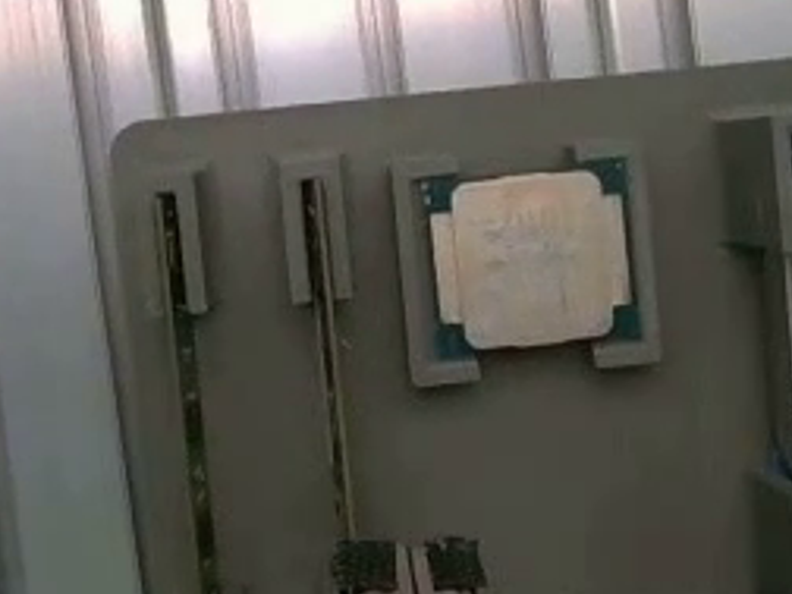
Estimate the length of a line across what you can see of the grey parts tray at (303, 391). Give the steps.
Physical size ≈ 16.8 cm
Opposite edges: (127, 409), (762, 349)
Size in pixels = √((762 − 127)² + (409 − 349)²) = 638 px
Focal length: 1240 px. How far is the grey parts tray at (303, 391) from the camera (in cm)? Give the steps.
Distance from the camera = focal length × physical size / size in pixels = 1240 × 16.8 / 638 = 32.7 cm
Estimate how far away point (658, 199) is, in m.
0.324
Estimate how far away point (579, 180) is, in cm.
31.1
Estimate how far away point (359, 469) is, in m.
0.325
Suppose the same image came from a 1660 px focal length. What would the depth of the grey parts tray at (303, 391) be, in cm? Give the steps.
Distance from the camera = focal length × physical size / size in pixels = 1660 × 16.8 / 638 = 43.7 cm
